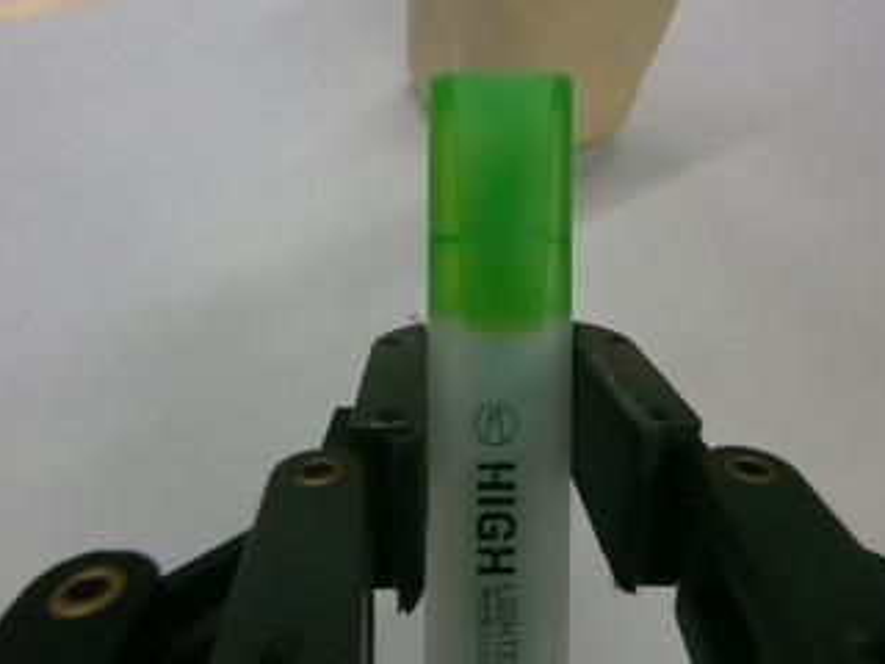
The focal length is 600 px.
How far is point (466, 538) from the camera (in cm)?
8.6
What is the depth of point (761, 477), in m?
0.069
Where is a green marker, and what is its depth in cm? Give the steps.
Pixel: (499, 275)
Endpoints: (431, 368), (569, 369)
Apparent span = √((569 − 431)² + (369 − 368)²) = 138 px
Physical span ≈ 2.0 cm
Depth = focal length × physical span ÷ apparent span = 600 × 2.0 ÷ 138 = 8.7 cm
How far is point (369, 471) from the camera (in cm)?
7.2
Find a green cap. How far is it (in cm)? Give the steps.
Pixel: (499, 186)
Endpoints: (500, 76), (500, 330)
Apparent span = 330 − 76 = 254 px
Physical span ≈ 3.5 cm
Depth = focal length × physical span ÷ apparent span = 600 × 3.5 ÷ 254 = 8.3 cm
